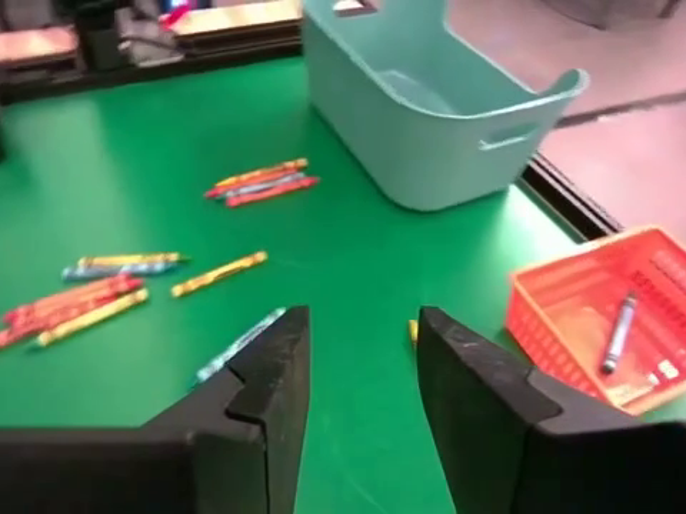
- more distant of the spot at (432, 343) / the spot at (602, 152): The spot at (602, 152).
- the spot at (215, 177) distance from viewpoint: 45.6 centimetres.
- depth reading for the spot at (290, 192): 45.3 centimetres.
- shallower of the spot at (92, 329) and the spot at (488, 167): The spot at (92, 329).
